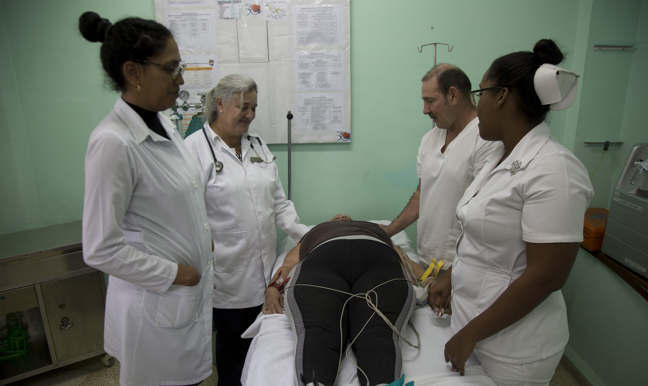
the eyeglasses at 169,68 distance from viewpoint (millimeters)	1149
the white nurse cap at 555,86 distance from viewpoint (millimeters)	964
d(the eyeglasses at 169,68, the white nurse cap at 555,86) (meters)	1.004
